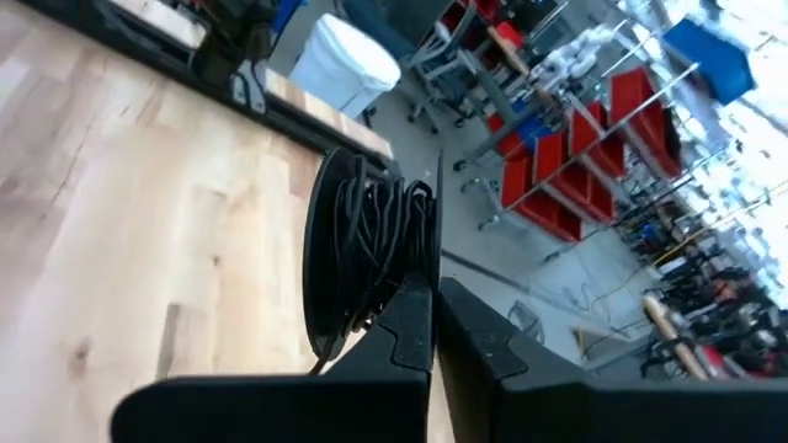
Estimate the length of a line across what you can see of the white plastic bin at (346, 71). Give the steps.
Real size ≈ 38.8 cm
Edges: (305, 44), (385, 92)
Size in pixels = √((385 − 305)² + (92 − 44)²) = 93 px
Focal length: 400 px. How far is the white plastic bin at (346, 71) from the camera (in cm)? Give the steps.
Distance from the camera = focal length × real size ÷ size in pixels = 400 × 38.8 ÷ 93 = 166.9 cm
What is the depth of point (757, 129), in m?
3.798
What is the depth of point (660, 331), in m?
2.032
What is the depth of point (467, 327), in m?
0.074
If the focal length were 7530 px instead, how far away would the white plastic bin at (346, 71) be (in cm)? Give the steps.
Distance from the camera = focal length × real size ÷ size in pixels = 7530 × 38.8 ÷ 93 = 3141.5 cm
